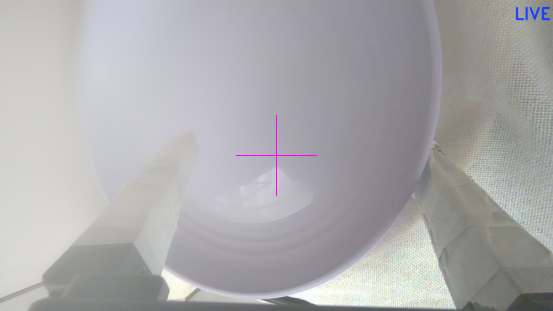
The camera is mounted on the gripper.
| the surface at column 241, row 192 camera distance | 16.5 centimetres |
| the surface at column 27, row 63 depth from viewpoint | 17.4 centimetres |
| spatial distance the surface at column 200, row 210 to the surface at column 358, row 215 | 9.3 centimetres |
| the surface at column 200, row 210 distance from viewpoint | 16.9 centimetres |
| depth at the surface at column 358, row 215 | 12.8 centimetres |
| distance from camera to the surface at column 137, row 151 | 18.5 centimetres |
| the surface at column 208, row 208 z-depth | 16.9 centimetres |
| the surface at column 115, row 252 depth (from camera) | 6.9 centimetres |
